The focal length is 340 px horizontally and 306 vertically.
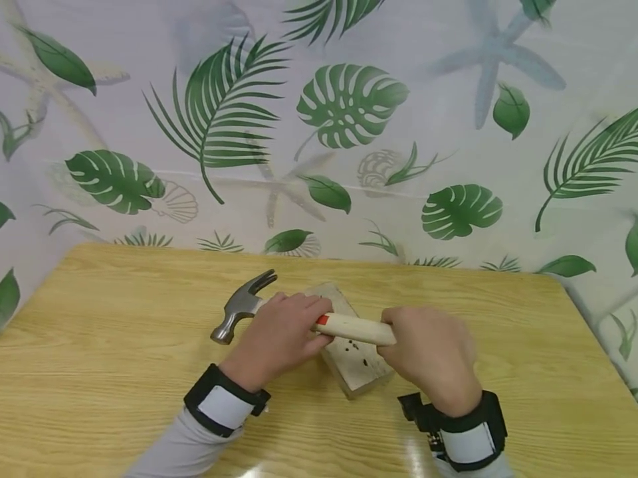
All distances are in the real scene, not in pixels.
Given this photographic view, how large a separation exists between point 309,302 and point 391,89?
329 mm

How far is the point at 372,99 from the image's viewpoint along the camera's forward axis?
465mm

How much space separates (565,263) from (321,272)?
49.9 centimetres

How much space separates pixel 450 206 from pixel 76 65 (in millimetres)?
583

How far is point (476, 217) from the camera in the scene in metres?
0.606

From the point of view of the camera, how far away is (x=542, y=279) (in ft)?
2.340

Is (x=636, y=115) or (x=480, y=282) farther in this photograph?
(x=480, y=282)

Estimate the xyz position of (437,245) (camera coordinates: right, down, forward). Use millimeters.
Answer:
(237, 15, 673)

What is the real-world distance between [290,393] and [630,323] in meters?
0.573

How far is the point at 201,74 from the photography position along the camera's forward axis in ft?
1.469

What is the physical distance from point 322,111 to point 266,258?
35.6 centimetres

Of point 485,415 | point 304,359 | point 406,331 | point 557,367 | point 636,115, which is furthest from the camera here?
point 557,367

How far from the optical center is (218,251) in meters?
0.719

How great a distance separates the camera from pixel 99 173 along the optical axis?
575 mm

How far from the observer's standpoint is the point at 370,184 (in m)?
0.574

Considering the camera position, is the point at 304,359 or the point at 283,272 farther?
the point at 283,272

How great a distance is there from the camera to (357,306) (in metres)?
0.607

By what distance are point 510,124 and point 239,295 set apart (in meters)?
0.472

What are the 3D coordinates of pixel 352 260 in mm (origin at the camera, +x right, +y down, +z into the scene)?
(72, 50, 723)

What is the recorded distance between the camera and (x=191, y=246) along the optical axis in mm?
709

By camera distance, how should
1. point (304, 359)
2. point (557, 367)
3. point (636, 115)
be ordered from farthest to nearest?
point (557, 367) > point (636, 115) > point (304, 359)

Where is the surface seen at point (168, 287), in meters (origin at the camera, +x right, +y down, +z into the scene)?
(-0.272, 0.098, 0.638)
